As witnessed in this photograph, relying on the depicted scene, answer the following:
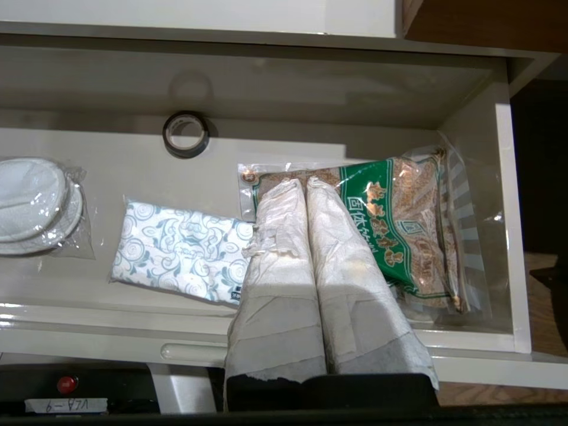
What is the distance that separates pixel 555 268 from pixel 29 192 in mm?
1052

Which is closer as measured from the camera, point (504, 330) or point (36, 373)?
point (504, 330)

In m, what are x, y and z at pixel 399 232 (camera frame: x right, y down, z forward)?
(0.140, 0.024, 0.467)

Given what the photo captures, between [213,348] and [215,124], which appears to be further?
[215,124]

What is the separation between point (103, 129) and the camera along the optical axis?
53.8 centimetres

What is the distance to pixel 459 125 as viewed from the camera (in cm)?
47.2

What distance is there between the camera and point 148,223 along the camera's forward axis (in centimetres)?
46.6

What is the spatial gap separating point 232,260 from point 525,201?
0.835 meters

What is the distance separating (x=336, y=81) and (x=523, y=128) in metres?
0.813

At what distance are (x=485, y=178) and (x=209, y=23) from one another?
32.4 cm

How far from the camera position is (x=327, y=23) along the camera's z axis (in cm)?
34.8

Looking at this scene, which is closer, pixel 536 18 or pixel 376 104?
pixel 536 18

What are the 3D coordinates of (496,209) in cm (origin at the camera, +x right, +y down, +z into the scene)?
(21.8, -0.3, 39.6)

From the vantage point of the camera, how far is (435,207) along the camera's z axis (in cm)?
49.2

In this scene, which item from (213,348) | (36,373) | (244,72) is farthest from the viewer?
(36,373)

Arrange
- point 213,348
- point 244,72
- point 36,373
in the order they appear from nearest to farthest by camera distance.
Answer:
point 213,348 < point 244,72 < point 36,373

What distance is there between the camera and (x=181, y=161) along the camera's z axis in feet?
1.740

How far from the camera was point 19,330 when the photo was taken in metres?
0.282

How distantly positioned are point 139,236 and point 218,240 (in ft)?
0.322

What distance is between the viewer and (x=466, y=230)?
1.430 ft

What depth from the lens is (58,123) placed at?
538mm

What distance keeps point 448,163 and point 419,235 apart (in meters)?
0.104

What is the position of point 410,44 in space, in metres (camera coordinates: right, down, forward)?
(0.116, -0.155, 0.353)
